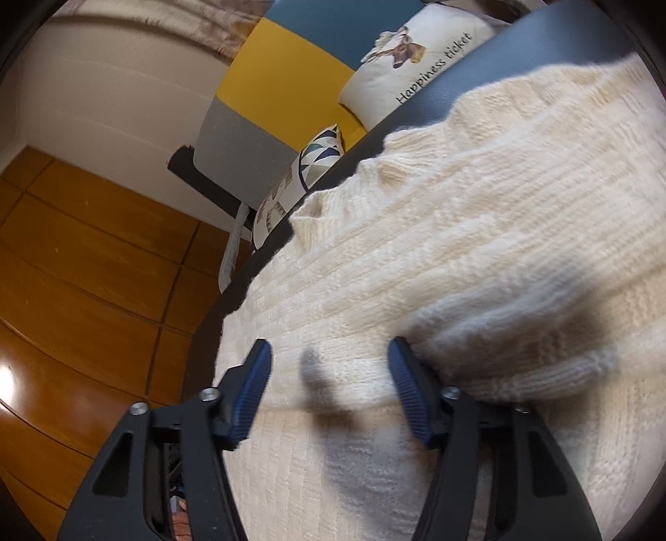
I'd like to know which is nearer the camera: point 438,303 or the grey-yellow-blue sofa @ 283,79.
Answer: point 438,303
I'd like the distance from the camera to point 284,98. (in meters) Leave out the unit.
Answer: 0.785
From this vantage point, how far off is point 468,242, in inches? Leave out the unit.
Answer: 3.7
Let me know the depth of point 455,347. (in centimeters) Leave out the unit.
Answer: 8.9
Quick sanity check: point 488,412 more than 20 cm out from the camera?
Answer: nope
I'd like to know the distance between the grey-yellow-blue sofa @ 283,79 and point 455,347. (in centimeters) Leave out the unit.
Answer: 101.7
